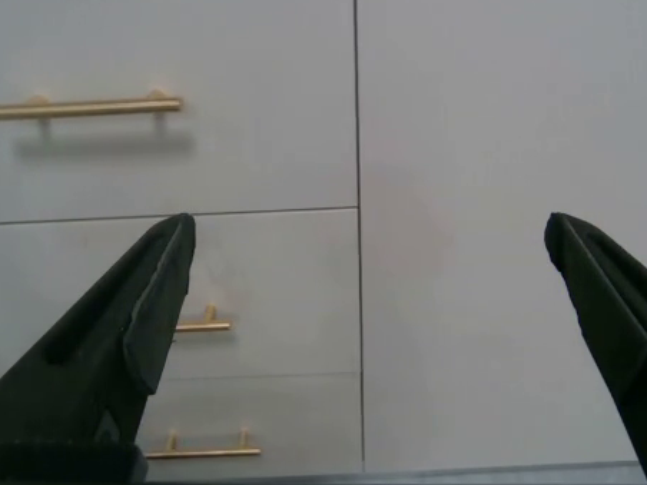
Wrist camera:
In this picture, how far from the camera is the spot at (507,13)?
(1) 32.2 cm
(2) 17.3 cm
1
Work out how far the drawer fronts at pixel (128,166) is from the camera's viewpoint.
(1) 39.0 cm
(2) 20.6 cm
1
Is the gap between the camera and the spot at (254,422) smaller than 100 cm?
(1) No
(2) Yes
2
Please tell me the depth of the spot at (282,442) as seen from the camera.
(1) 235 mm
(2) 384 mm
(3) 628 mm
3
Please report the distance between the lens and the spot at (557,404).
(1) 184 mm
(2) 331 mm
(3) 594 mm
3
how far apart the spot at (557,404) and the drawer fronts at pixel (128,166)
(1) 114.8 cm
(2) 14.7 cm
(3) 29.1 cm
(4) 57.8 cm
4
